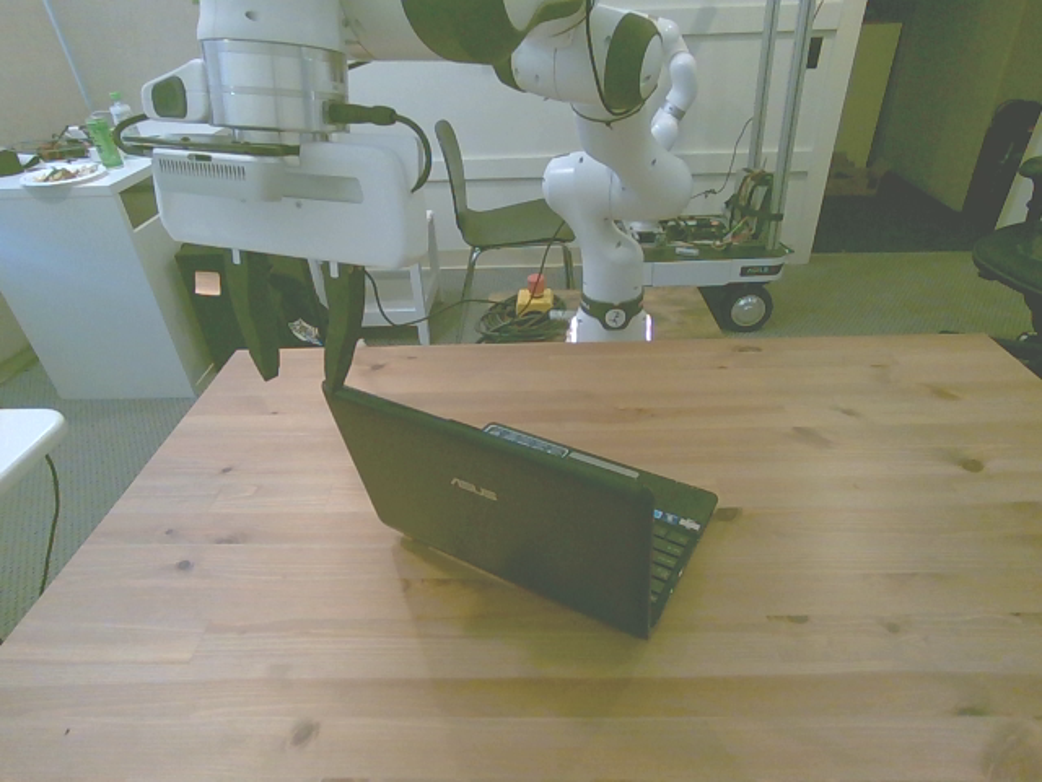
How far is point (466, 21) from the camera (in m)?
0.391
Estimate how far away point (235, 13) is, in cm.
35.4
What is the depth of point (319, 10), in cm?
37.3
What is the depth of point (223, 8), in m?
0.355
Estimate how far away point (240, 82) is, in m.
0.365
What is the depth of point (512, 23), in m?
0.406
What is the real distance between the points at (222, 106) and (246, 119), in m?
0.017
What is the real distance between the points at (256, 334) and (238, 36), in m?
0.195
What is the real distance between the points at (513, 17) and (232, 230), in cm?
23.3
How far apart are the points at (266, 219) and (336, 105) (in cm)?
8.8
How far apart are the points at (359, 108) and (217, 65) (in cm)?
8.0
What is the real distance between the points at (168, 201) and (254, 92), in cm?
12.7
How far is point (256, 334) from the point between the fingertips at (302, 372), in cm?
4.2
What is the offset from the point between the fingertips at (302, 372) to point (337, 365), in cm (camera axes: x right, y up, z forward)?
3.5, 0.4, -2.8
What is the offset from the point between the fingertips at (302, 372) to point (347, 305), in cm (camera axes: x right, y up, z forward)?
4.7, 4.4, -4.5
